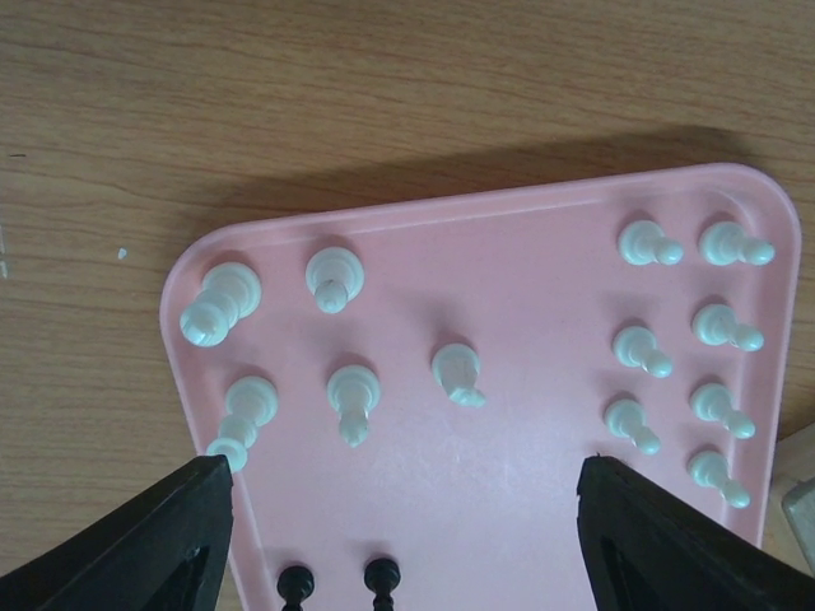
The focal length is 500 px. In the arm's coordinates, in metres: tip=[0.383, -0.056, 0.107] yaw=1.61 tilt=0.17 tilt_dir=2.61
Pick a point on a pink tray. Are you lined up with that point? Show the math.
Pink tray: at (456, 490)
Where the gripper would land: (384, 330)
Error right in the picture ~ 0.029 m
Error up in the picture ~ -0.072 m
Picture right, in the arm's axes = (cos(yaw), sin(yaw)) = (cos(1.61), sin(1.61)) = (-0.039, 0.999)
Picture up, in the arm's axes = (-sin(yaw), cos(yaw)) = (-0.999, -0.039)
Move = error right * picture right + error up * picture up = 0.029 * (-0.039, 0.999) + (-0.072) * (-0.999, -0.039) = (0.071, 0.032) m
Goal = tip + move = (0.383, -0.056) + (0.071, 0.032) = (0.454, -0.024) m
Distance to move = sqrt(0.071**2 + 0.032**2) = 0.078 m
Lined up (within 0.02 m)? 0.078 >= 0.02, so no
